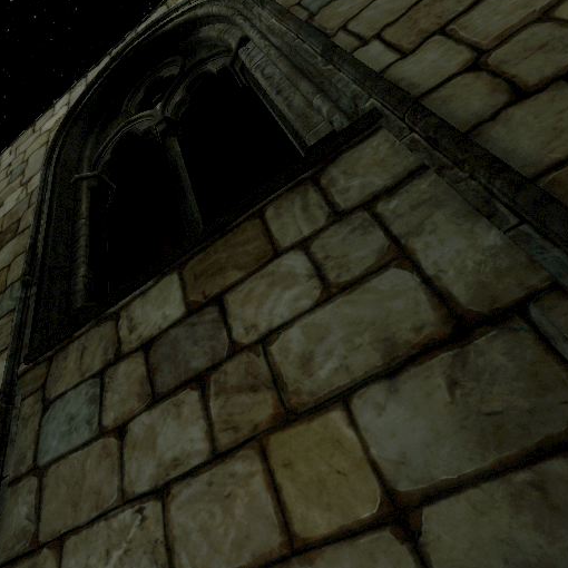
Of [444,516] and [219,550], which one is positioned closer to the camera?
[444,516]

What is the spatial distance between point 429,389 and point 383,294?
1.19 ft

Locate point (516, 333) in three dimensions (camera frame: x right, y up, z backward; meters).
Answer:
(0.66, -0.15, -1.06)

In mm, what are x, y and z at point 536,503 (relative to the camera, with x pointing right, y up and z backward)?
(593, -522, -850)

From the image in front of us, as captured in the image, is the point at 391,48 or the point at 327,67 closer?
the point at 391,48

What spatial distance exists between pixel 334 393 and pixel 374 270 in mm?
487

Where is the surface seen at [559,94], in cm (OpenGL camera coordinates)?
(99, 68, -141)

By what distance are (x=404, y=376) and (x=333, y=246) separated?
61 cm

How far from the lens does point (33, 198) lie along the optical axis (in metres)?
3.57

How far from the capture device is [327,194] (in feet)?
5.51

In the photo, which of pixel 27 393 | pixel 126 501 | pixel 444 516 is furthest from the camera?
pixel 27 393

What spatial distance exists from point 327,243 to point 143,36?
179 inches

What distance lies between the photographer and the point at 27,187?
152 inches

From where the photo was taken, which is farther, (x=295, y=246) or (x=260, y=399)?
(x=295, y=246)

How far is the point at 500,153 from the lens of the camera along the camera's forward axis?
1.39 m

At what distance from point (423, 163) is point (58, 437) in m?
2.12

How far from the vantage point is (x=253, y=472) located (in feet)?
3.82

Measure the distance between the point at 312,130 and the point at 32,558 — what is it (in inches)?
102

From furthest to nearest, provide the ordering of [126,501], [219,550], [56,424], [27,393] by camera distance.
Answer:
[27,393] → [56,424] → [126,501] → [219,550]

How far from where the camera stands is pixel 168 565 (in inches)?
44.7

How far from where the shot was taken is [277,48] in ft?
8.83

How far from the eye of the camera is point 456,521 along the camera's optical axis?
2.91ft

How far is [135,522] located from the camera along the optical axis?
1261 mm
